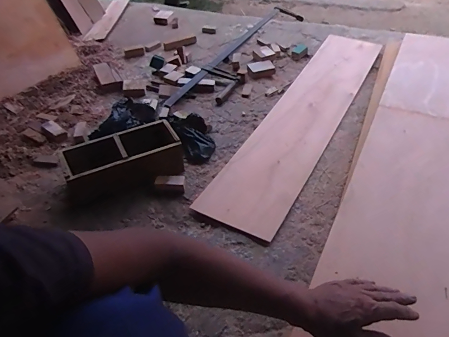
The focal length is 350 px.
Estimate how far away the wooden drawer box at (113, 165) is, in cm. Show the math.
Edges: (64, 176), (181, 143)
True span: about 32.8 cm
Apparent span = sqrt((181 - 64)^2 + (176 - 143)^2) = 122 px
Depth = focal length * true span / apparent span = 350 * 32.8 / 122 = 94.1 cm
